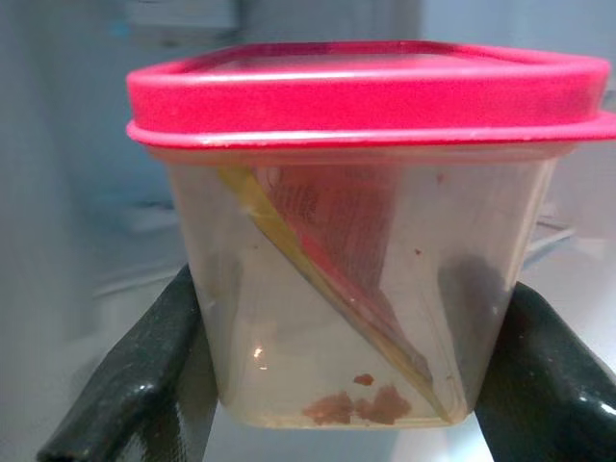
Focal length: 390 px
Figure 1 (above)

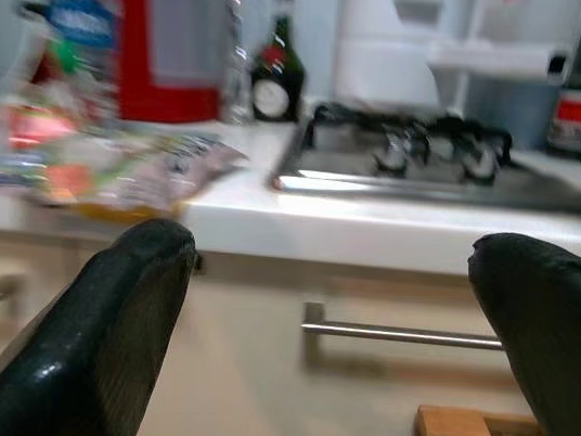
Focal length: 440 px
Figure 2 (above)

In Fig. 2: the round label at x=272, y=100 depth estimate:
0.700 m
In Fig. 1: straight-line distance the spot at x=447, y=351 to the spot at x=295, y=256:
0.034 m
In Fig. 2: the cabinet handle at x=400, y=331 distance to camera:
0.329 m
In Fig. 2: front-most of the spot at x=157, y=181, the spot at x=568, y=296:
the spot at x=568, y=296
